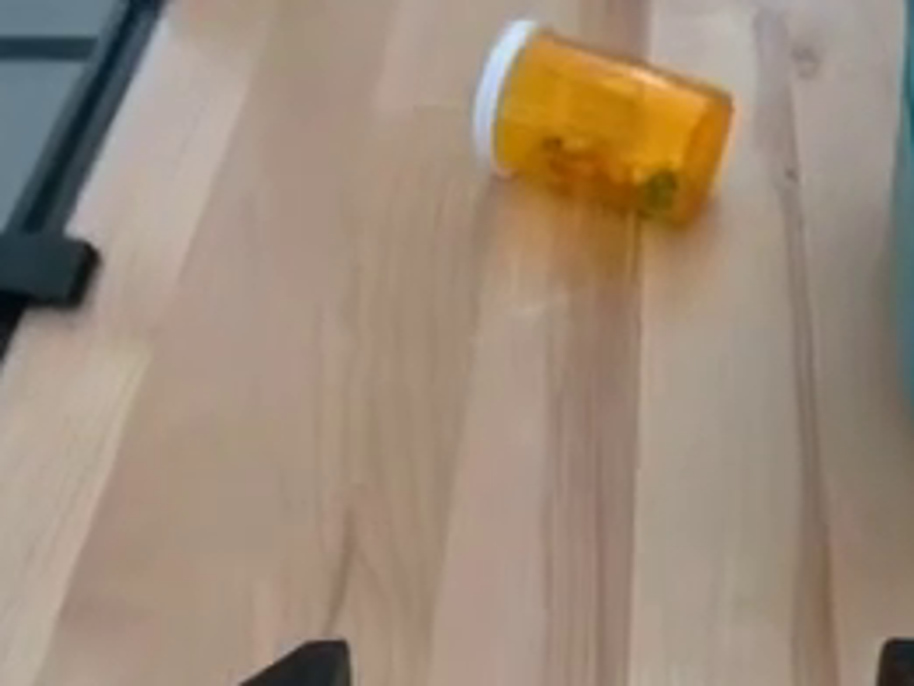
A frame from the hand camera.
[request] Left or right: which direction should I push the bottle at pixel (604,127) to close its gap with the photo's centre line?
[reply] left
[request] Sorting detections by x ascending, would the bottle at pixel (604,127) come after or before an object sitting exactly at the image centre?
[reply] after
